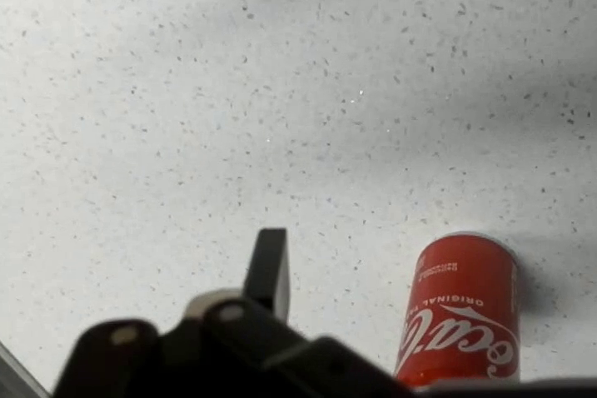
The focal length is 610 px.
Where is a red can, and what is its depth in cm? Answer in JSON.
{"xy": [462, 315], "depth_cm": 27.9}
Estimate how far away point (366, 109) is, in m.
0.304
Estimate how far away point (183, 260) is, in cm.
39.9
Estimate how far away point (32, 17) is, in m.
0.322
